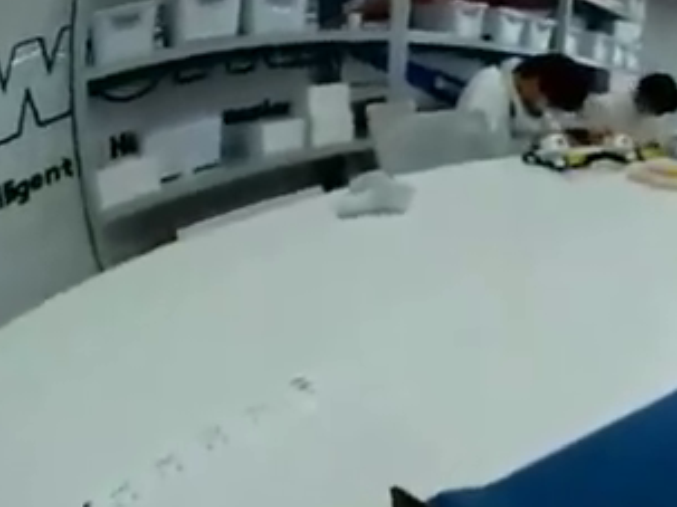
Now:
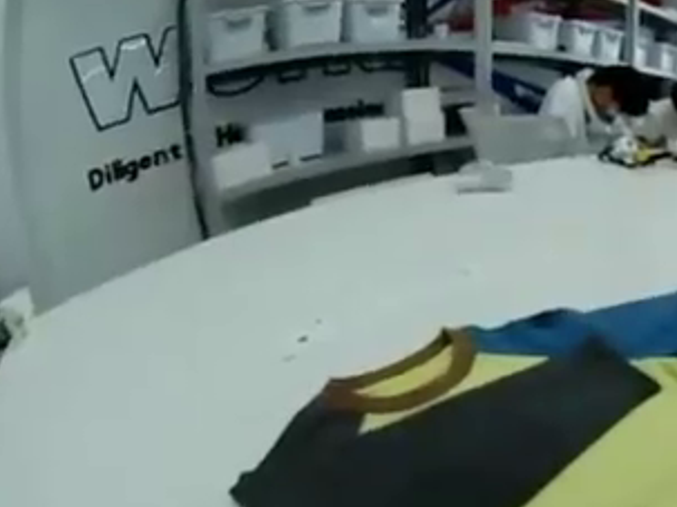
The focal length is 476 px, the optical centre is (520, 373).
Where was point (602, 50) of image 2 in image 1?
[531, 39]
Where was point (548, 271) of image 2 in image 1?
[431, 375]
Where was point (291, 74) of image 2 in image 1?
[191, 74]
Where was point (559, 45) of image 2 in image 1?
[484, 34]
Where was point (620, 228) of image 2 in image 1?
[547, 272]
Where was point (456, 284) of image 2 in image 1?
[282, 415]
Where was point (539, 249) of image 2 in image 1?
[424, 322]
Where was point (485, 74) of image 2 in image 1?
[400, 66]
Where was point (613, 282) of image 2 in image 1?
[536, 395]
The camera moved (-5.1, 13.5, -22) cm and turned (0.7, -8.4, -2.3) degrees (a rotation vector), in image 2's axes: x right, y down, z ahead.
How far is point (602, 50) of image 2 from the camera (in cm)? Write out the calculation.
Match in image 1: (531, 39)
Lens distortion: too large to triangulate
Estimated depth: about 279.0 cm
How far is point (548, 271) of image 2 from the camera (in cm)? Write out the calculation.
Match in image 1: (431, 375)
Lens distortion: small
Without the rotation = (431, 375) rotated by (-0.7, 8.4, 2.3) degrees = (502, 379)
Parallax in y = 379 - 271 = 108 px
Pixels from centre = 379 - 373 = 6 px
Depth = (focal length * move down - pixels from centre * move ahead) / parallax = (476 * 13.5 - 6 * (-22)) / 108 = (6426 - (-132)) / 108 = 6558 / 108 = 60.7 cm
